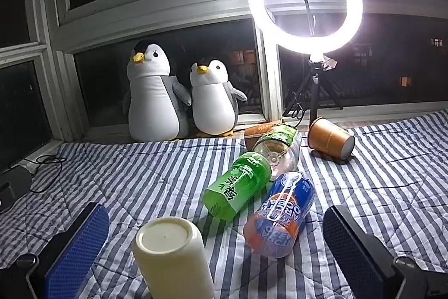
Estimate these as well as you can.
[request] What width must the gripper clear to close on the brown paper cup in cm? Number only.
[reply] 6.7
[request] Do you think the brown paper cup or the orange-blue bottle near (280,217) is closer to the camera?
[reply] orange-blue bottle
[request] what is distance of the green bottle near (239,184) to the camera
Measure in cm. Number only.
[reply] 39.8
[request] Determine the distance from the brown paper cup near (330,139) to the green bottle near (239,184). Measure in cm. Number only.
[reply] 22.8
